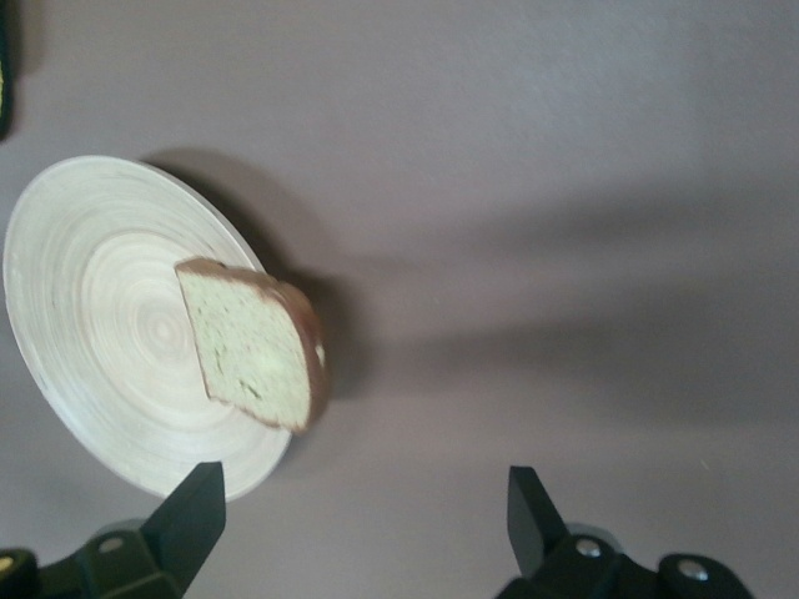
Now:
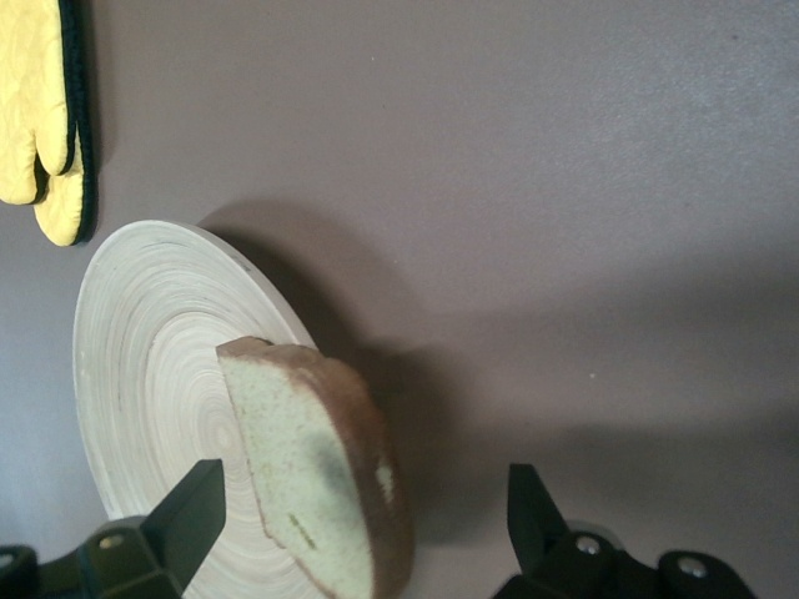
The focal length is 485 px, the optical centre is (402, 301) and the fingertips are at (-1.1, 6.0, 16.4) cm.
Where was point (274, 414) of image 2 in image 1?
[236, 315]
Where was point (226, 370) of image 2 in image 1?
[185, 281]
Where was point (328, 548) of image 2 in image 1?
[275, 395]
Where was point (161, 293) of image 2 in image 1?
[108, 212]
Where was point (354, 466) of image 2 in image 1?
[304, 347]
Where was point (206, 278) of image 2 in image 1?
[159, 207]
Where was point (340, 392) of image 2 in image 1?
[296, 304]
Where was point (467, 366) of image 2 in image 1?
[373, 287]
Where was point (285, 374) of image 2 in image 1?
[254, 290]
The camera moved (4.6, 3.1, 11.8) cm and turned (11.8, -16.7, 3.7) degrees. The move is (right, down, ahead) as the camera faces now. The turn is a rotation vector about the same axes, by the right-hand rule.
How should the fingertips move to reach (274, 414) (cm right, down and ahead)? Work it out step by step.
Match in image 1: (236, 315)
Lens distortion: small
With the camera's turn undone = (236, 315) rotated by (-11.8, 16.7, -3.7) degrees = (386, 420)
Parallax in x = 386 - 274 = 112 px
Pixels from centre = 386 - 402 = -16 px
Depth = (focal length * move right - pixels from centre * move ahead) / parallax = (485 * 4.6 - (-16) * 11.8) / 112 = (2231 - (-188.8)) / 112 = 2419.8 / 112 = 21.6 cm
Right of the camera = (x - centre x) * depth / focal length = (274 - 402) * 21.6 / 485 = -5.7 cm
Down from the camera = (y - centre y) * depth / focal length = (414 - 301) * 21.6 / 485 = 5.0 cm
From the fingertips = (right, down, depth) - fingertips = (-5.7, 5.0, 21.6) - (-1.1, 6.0, 16.4) = (-4.6, -1.0, 5.2) cm
If I closed now, would that point be between the fingertips? no
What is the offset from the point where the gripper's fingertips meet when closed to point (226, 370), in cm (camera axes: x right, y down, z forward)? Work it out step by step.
Match in image 1: (185, 281)
Lens distortion: small
With the camera's turn undone = (185, 281) rotated by (-11.8, 16.7, -3.7) degrees = (340, 389)
Parallax in x = 340 - 226 = 114 px
Pixels from centre = 340 - 402 = -62 px
Depth = (focal length * move right - pixels from centre * move ahead) / parallax = (485 * 4.6 - (-62) * 11.8) / 114 = (2231 - (-731.6)) / 114 = 2962.6 / 114 = 26.0 cm
Right of the camera = (x - centre x) * depth / focal length = (226 - 402) * 26.0 / 485 = -9.4 cm
Down from the camera = (y - centre y) * depth / focal length = (370 - 301) * 26.0 / 485 = 3.7 cm
From the fingertips = (right, down, depth) - fingertips = (-9.4, 3.7, 26.0) - (-1.1, 6.0, 16.4) = (-8.3, -2.3, 9.6) cm
If I closed now, would that point be between the fingertips? no
